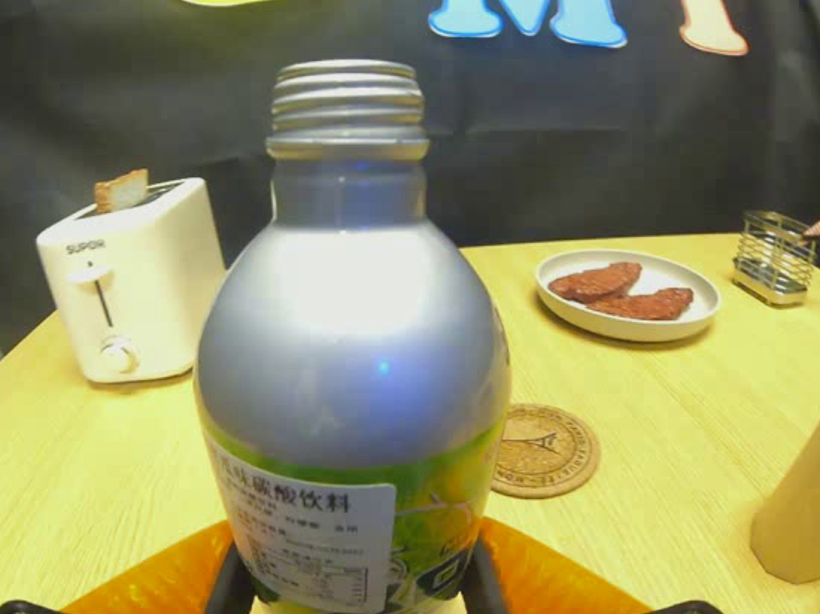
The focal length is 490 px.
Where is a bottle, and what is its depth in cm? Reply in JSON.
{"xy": [354, 370], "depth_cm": 7.2}
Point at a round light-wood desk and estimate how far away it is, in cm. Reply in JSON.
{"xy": [18, 504], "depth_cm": 26.4}
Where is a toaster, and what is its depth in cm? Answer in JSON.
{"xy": [133, 280], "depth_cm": 34.5}
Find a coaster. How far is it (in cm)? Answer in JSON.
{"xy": [543, 450], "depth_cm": 27.7}
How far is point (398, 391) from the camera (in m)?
0.072
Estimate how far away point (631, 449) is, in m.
0.271
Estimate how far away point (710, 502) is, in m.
0.215
